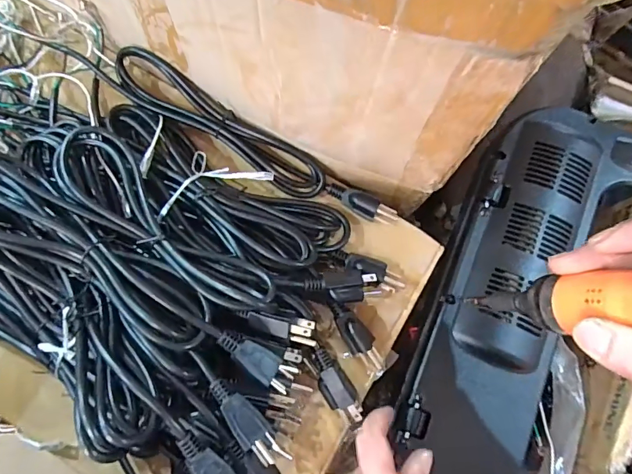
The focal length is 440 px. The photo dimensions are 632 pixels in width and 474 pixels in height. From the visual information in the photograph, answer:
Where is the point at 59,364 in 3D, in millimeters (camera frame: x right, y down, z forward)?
(-200, 100, 333)

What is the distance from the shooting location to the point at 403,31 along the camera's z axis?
9.26 inches

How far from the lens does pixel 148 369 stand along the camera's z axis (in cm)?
32.0

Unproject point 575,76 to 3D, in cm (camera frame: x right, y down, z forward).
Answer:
(32.0, -19.9, 56.5)

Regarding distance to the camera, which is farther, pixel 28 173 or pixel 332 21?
pixel 28 173

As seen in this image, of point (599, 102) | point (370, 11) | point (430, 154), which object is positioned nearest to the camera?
point (370, 11)

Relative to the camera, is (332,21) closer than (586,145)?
Yes

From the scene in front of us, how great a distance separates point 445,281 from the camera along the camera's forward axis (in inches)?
17.79

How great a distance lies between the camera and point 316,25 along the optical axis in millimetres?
253

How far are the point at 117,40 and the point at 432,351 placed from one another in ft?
1.389

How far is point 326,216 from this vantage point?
415 millimetres

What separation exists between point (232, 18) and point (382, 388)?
0.369 metres

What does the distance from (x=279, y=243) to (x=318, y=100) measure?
0.133 meters

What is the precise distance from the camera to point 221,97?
1.319 ft

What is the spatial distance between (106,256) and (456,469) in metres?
0.349

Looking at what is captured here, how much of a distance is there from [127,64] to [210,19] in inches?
7.82

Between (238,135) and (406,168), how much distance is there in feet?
0.527

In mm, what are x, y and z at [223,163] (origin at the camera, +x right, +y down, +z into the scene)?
(-95, -75, 441)

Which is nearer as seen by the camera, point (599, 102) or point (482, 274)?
point (482, 274)

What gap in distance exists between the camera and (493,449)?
0.410 meters

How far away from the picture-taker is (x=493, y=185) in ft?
1.514

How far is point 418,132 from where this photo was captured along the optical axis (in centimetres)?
32.2

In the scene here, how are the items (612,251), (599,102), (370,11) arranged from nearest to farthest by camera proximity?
(370,11)
(612,251)
(599,102)
